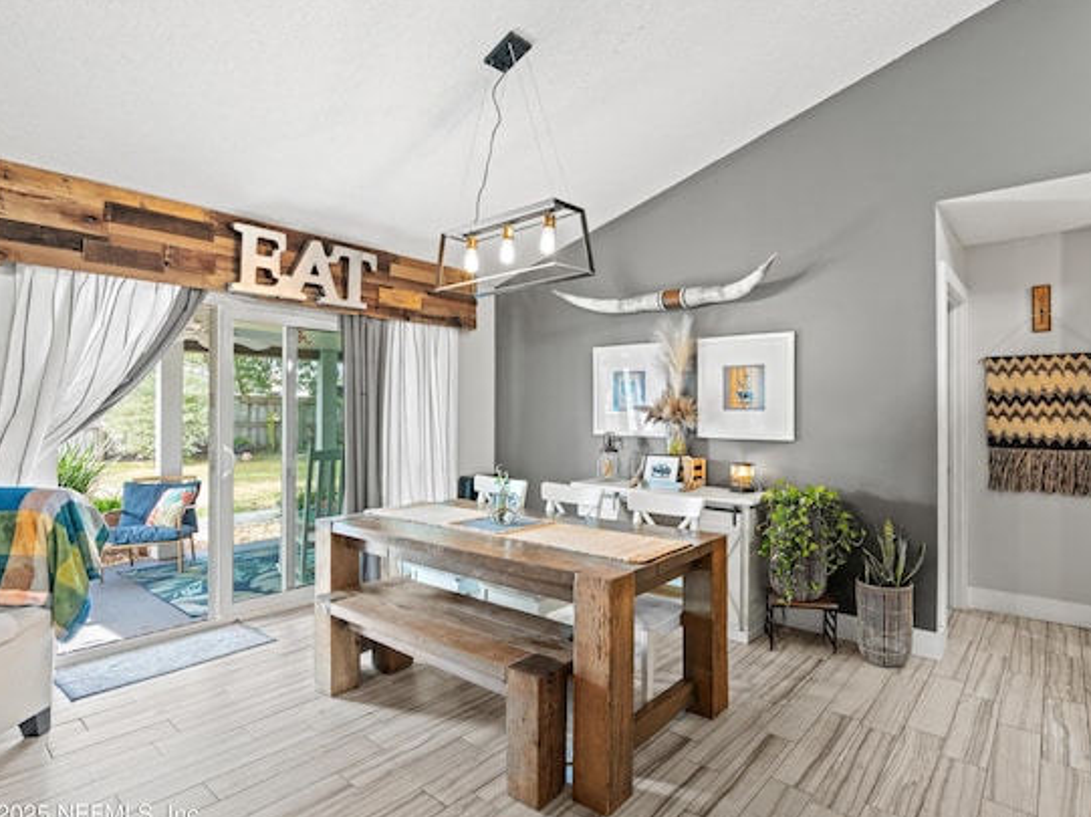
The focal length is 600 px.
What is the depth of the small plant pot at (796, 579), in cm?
321.1
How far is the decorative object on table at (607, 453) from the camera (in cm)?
433.2
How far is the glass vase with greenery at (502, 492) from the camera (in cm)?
284.0
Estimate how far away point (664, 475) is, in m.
3.867
